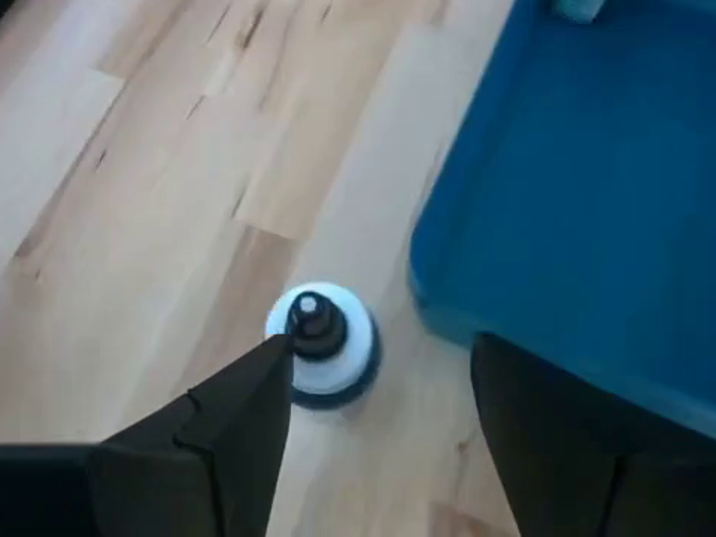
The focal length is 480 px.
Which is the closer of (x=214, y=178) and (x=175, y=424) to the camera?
(x=175, y=424)

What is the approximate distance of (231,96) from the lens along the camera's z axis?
10.31 inches

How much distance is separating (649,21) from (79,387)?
35.6 centimetres

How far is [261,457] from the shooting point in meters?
0.080

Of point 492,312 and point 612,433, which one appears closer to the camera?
point 612,433

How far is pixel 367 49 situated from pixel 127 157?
5.66 inches

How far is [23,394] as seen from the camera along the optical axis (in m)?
0.208

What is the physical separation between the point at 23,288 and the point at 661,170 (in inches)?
12.59

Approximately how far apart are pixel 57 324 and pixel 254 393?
7.48 inches

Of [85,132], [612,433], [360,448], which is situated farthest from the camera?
[85,132]

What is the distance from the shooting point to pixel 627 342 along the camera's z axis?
0.707 feet

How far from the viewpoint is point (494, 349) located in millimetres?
95

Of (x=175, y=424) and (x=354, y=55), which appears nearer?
(x=175, y=424)

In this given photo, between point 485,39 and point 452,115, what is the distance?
0.184 feet

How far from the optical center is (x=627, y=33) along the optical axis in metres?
0.278

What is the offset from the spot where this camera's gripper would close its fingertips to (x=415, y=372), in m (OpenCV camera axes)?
(0.019, 0.025, 0.103)

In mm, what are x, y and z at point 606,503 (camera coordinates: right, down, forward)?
(31, 29, 61)

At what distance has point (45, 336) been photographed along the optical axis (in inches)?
8.54

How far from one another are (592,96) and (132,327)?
10.39 inches

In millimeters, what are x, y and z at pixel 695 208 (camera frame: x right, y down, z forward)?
(164, -29, 239)

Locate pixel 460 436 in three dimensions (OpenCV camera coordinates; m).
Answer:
(0.043, 0.071, 0.204)

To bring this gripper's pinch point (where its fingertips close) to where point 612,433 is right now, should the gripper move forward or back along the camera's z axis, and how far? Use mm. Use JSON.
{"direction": "back", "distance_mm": 47}

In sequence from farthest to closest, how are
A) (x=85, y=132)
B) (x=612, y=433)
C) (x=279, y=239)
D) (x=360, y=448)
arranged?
(x=85, y=132) → (x=279, y=239) → (x=360, y=448) → (x=612, y=433)

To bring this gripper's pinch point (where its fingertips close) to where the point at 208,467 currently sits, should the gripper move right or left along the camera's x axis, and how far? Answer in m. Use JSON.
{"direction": "left", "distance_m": 0.025}

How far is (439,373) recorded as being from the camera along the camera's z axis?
0.212m

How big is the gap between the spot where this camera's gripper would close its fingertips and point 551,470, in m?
0.044

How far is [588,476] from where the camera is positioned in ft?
0.211
